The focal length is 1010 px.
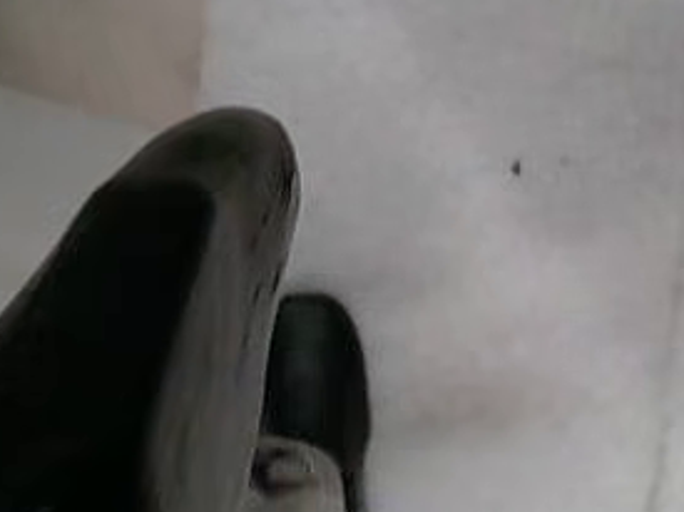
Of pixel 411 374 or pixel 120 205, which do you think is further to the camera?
pixel 411 374

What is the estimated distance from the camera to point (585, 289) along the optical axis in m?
0.622

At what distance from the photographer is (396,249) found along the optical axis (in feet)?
2.032

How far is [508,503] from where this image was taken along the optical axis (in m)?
0.646

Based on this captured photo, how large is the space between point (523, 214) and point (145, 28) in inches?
10.21

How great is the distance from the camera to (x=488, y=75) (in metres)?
0.601

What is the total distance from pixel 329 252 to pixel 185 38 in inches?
6.22

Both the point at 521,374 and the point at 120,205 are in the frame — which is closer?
the point at 120,205

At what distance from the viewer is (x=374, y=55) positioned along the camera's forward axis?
0.601 meters

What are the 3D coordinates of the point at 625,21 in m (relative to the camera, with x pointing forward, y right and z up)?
(0.595, 0.176, 0.145)

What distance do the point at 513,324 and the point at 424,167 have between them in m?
0.113

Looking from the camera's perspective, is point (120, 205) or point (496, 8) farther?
point (496, 8)

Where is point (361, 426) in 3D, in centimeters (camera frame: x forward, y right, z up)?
(61.2, 1.3, -10.0)

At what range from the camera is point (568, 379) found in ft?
2.073

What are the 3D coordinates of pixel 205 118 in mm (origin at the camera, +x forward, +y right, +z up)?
(97, -13, 14)

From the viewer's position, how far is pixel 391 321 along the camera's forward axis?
627mm

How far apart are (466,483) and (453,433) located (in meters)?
0.033

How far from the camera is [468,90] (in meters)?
0.603

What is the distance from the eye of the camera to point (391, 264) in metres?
0.621

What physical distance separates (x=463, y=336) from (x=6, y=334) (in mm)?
570

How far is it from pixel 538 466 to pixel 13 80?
0.405 metres
